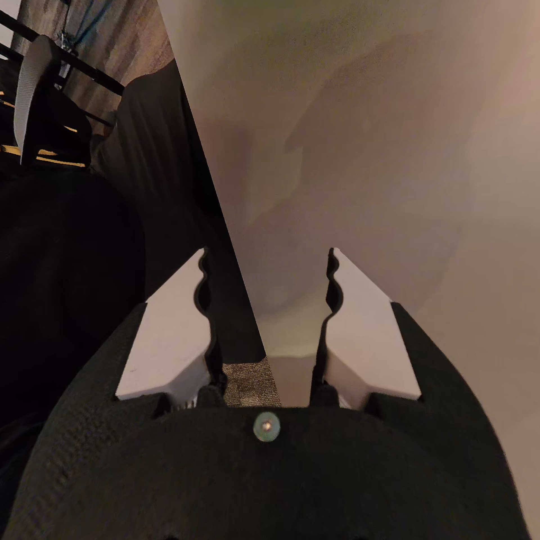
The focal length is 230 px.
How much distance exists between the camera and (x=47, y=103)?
396 millimetres

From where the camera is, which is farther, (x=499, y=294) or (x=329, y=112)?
(x=329, y=112)

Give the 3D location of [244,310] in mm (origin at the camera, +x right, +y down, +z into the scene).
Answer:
(-32, 52, 289)

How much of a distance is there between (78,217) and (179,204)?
0.425ft

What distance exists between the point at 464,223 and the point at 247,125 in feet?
0.738

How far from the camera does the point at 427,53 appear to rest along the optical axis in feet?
0.530

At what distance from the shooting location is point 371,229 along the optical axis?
0.594 feet

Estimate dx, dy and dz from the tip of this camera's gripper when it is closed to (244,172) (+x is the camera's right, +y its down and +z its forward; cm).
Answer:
(-2.9, -9.4, 10.1)

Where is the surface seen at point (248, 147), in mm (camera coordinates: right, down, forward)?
(-24, -135, 250)

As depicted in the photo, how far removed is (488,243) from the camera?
0.471 ft

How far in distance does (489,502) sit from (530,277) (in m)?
0.149

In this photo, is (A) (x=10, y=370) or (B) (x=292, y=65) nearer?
(B) (x=292, y=65)

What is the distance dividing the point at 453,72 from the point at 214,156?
0.230 metres

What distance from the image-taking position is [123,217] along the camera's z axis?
351 mm

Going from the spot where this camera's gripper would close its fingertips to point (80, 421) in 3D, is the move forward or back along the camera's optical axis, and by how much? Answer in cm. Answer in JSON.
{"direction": "back", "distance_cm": 9.9}

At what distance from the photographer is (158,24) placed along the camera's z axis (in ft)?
4.965

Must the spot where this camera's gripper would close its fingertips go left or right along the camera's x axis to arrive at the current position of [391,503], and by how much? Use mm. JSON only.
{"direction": "right", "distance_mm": 21}

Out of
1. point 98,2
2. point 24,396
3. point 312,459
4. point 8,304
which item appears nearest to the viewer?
point 312,459

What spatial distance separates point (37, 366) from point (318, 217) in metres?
0.362

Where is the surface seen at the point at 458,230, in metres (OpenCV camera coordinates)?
(0.126, -0.027, 0.152)

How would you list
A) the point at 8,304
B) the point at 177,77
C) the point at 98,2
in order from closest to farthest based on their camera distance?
the point at 8,304 < the point at 177,77 < the point at 98,2

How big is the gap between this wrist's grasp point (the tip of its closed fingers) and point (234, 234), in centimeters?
11.8

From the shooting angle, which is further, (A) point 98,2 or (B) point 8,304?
(A) point 98,2

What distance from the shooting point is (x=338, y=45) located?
196mm

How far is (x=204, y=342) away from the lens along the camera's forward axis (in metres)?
0.073

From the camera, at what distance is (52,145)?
464 mm

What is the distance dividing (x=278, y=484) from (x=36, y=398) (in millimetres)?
388
